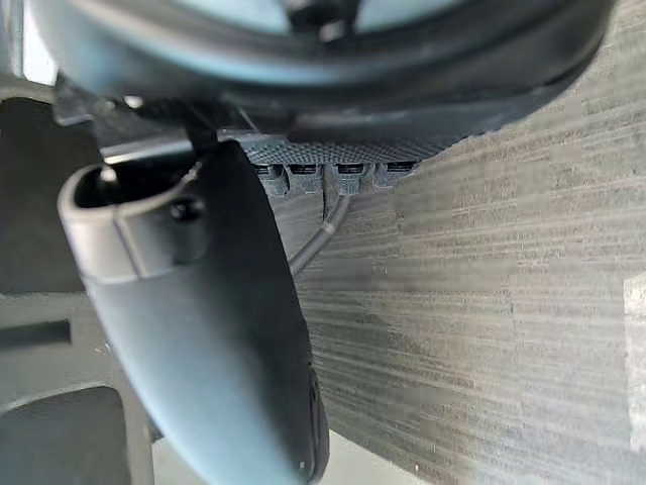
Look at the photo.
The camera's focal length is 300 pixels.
Q1. What's the camera's distance to the spot at pixel (x=342, y=377)?
A: 0.948 m
B: 3.431 m
C: 1.803 m
A1. A

Q2. I want to know how far the spot at pixel (x=342, y=377) is from the spot at pixel (x=496, y=354).
A: 0.481 m
B: 0.986 m
C: 0.234 m
D: 2.023 m
A2. A

Q3. how far away is the spot at pixel (x=367, y=328) from the spot at pixel (x=436, y=369)
A: 0.045 m
B: 0.126 m
C: 0.213 m
D: 0.075 m
A3. C

Q4. So how far away from us is the spot at pixel (x=560, y=229) in this picture?
A: 0.527 m
B: 1.057 m
A4. A

Q5. Give me the depth of the spot at pixel (x=126, y=202).
A: 0.053 m
B: 0.089 m
C: 0.150 m
A5. A

Q6. Where along the depth axis is the spot at pixel (x=531, y=367), counting from the camera?
A: 1.233 m
B: 0.569 m
A6. B

Q7. the camera and the spot at pixel (x=496, y=354) less than 0.26 m apart?
A: No
B: Yes
A7. A

